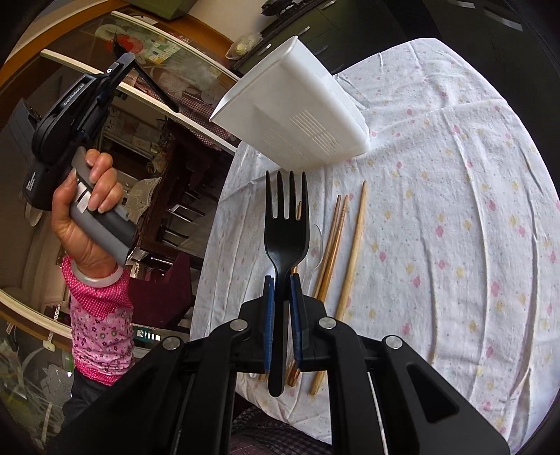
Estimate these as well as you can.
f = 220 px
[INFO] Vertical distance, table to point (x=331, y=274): 0 centimetres
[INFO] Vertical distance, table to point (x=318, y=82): 11 centimetres
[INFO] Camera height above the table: 19 centimetres
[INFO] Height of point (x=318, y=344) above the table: 13 centimetres
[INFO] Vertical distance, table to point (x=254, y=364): 14 centimetres
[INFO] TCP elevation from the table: 10 centimetres
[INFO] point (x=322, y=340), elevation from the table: 12 centimetres
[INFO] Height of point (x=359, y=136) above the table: 3 centimetres
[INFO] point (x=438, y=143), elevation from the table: 0 centimetres
